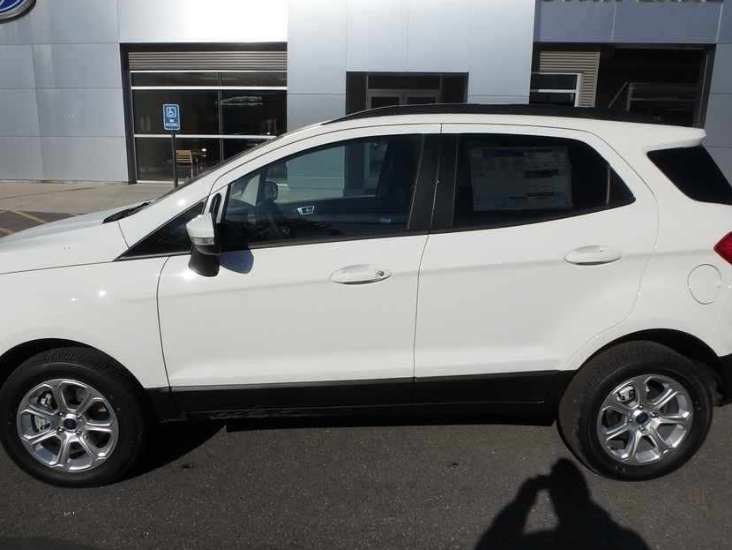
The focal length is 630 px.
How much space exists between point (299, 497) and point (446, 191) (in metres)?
1.68

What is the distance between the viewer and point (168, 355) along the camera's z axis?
302 cm

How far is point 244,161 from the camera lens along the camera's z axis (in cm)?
308

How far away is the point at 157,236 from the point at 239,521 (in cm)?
140

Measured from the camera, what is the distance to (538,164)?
126 inches

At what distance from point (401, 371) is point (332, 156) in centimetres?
115

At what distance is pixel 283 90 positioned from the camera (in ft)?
56.1

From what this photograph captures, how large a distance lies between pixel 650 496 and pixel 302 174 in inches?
92.9

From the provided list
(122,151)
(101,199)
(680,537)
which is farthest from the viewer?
(122,151)

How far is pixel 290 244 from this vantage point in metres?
3.04

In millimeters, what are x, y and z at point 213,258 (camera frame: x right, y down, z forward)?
(-712, -79, 2928)

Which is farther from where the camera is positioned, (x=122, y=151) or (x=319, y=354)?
(x=122, y=151)

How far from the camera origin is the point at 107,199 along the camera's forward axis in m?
14.8

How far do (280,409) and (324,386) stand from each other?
26 centimetres

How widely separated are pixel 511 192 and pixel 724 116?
15291mm

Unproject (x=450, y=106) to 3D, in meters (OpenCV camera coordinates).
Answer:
(0.46, -0.92, 3.49)

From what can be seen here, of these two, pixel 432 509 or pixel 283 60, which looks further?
pixel 283 60

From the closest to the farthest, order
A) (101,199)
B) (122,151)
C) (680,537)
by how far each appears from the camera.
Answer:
(680,537), (101,199), (122,151)

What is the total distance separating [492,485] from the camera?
128 inches

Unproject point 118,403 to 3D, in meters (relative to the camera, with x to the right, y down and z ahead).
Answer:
(-1.20, 0.62, 3.02)

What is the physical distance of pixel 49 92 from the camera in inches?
673

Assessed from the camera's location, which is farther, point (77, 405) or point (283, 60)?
point (283, 60)

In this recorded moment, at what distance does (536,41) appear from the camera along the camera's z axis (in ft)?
52.0
